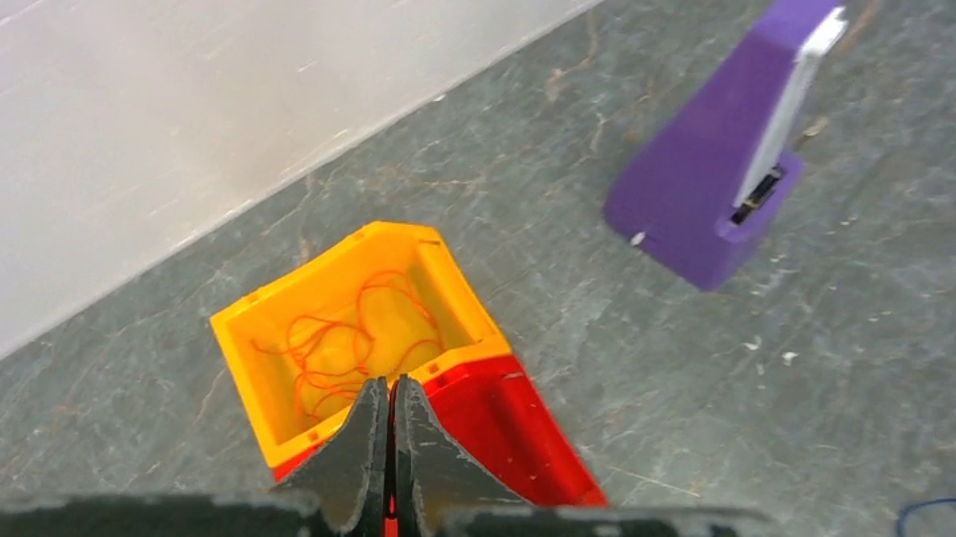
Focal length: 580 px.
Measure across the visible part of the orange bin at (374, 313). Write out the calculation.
Real span ≈ 18.0 cm
Edge pixels: (238, 389), (463, 276)
Span in the image = √((463 − 238)² + (389 − 276)²) = 252 px
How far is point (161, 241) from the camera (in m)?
0.52
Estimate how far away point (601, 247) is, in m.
0.46
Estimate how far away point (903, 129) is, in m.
0.45
